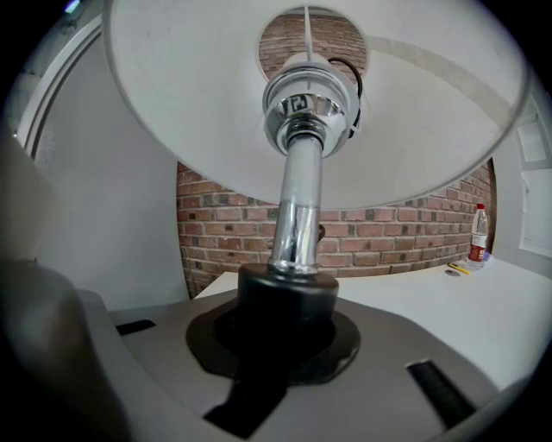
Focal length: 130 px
Estimate depth: the surface at (210, 266). (Unit: centimeters) Approx. 52.6 centimeters.
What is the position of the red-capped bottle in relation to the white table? The red-capped bottle is standing on the white table.
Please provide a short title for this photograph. Close Fisheye View of a Lamp
The surface at (226, 150) further away than the white-shaded chrome-stem lamp at (297, 207)? True or false? True.
Give the depth of the surface at (250, 230) relative to the camera. (Unit: centimeters) Approx. 48.4 centimeters.
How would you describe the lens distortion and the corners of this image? Fisheye distortion with dark corners
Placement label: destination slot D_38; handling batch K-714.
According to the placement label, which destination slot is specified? D_38
